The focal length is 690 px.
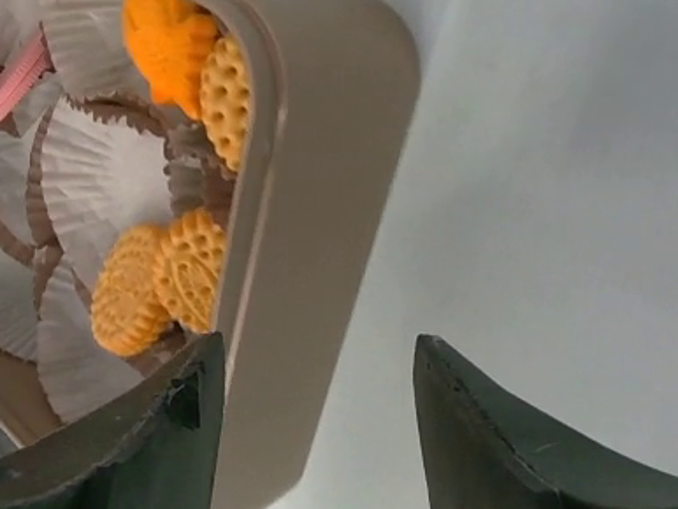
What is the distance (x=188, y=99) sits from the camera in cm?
19.2

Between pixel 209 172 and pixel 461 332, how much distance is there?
0.08m

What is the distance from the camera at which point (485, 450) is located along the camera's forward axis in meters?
0.09

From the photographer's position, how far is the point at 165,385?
0.359 ft

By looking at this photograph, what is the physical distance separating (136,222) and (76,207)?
27mm

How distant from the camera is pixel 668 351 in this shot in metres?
0.15

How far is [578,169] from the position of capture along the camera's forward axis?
0.516ft

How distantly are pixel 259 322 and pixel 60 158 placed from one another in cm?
13.7

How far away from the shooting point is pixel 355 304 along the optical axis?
0.679ft

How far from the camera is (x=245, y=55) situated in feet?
0.43

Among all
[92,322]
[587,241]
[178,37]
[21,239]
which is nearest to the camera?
[587,241]

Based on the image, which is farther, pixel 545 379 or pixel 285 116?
pixel 545 379

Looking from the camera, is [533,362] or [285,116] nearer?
[285,116]

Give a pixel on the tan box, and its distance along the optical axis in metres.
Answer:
(325, 107), 0.144 metres

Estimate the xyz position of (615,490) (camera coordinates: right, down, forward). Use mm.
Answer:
(27, 23, 67)

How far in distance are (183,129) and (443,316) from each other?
0.09 m

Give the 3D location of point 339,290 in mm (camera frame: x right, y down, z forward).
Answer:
(0, 10, 192)

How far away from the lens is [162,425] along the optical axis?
0.306 ft
